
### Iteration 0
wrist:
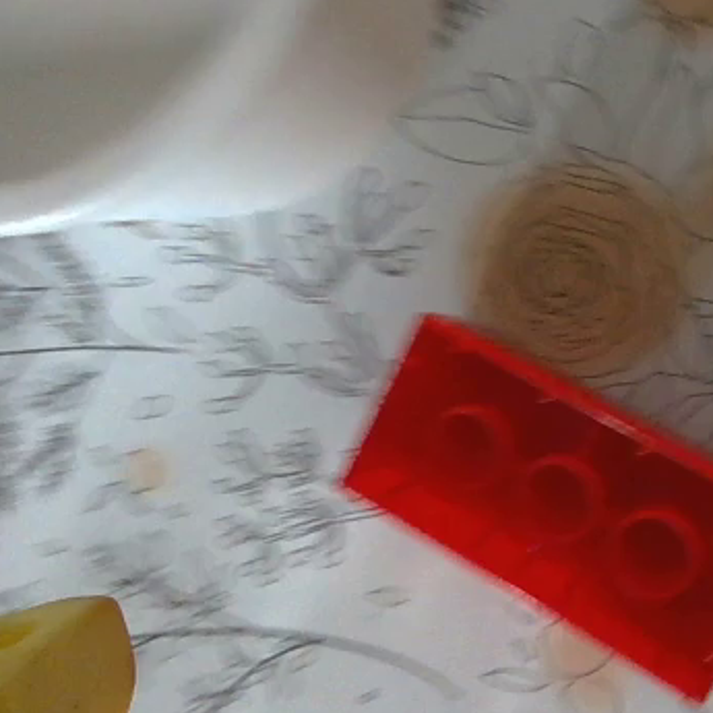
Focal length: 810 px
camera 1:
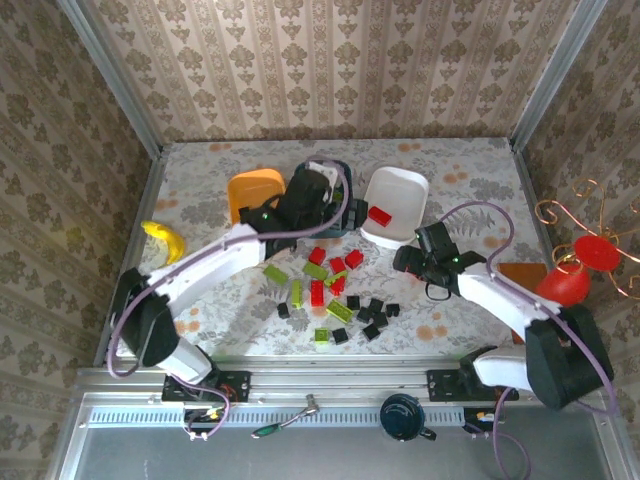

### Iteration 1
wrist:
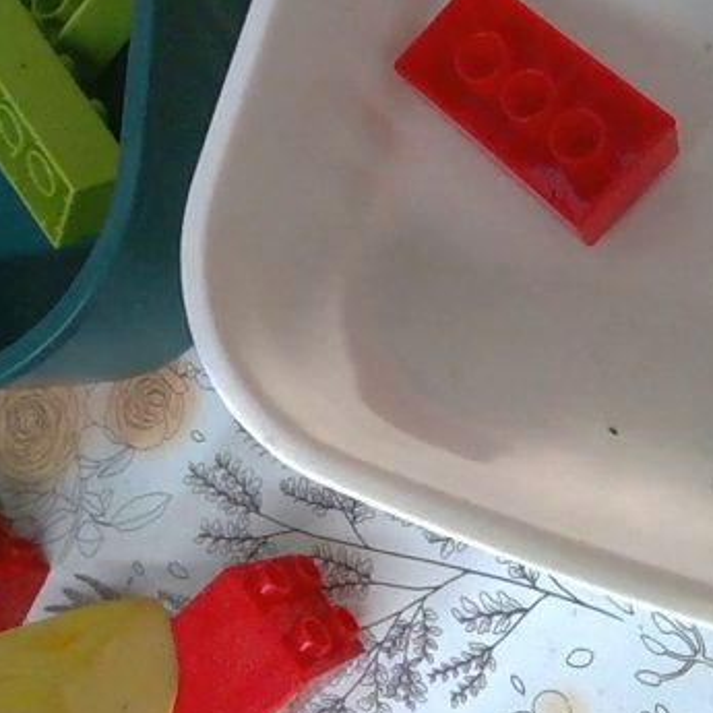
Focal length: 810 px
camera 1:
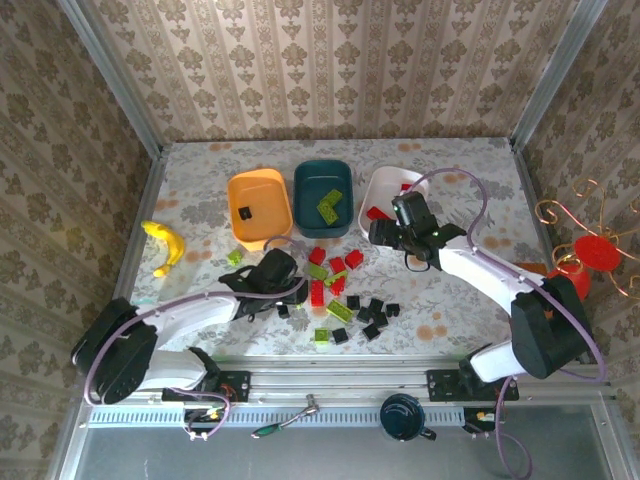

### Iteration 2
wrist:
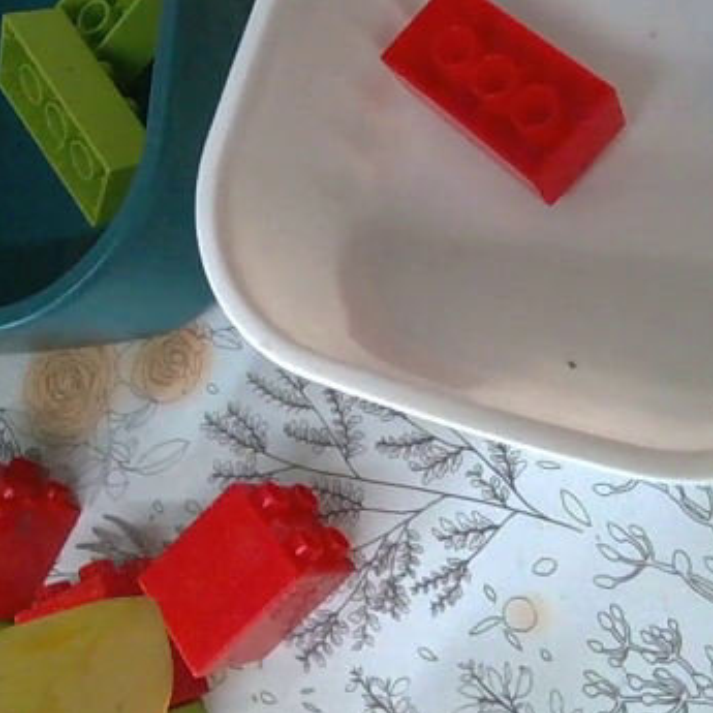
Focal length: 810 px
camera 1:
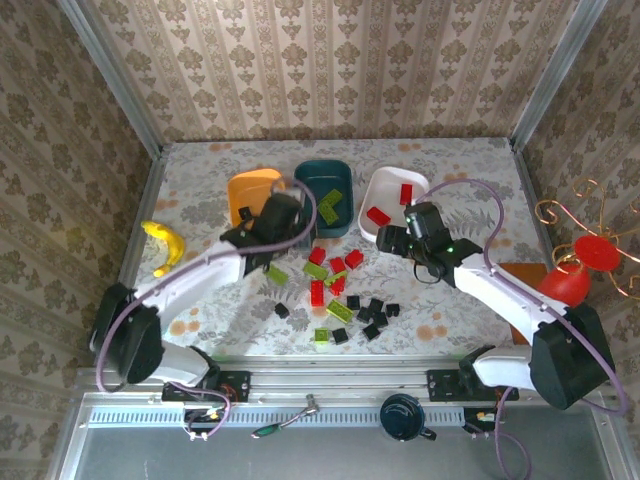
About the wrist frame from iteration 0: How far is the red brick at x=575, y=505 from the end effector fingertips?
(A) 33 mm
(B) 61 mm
A
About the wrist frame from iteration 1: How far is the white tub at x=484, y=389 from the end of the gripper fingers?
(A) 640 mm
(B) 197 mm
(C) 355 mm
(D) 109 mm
D
